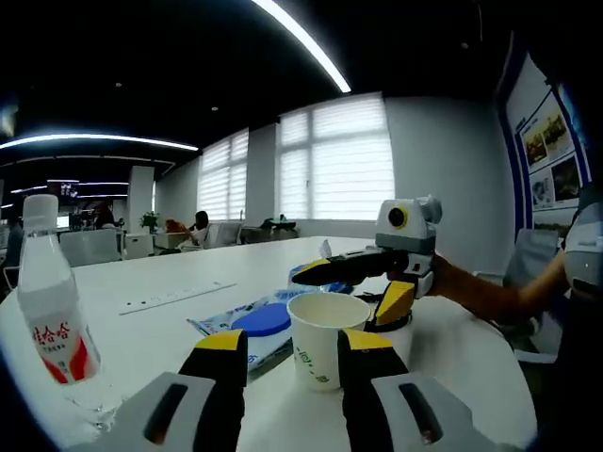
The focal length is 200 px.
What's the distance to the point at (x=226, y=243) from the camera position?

281.4 cm

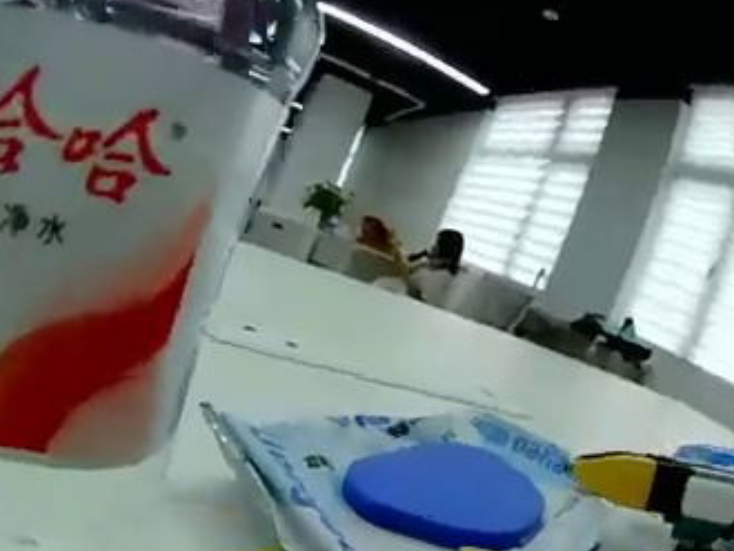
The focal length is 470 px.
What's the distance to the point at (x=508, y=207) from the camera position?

403.4 cm

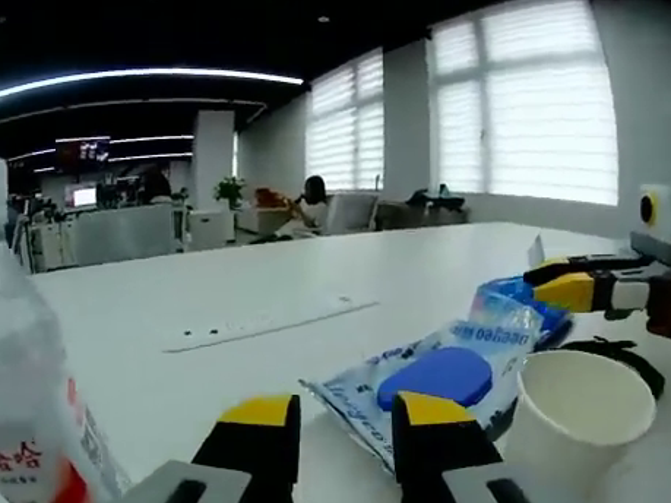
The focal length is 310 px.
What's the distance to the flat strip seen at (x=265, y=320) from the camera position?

40.0 cm

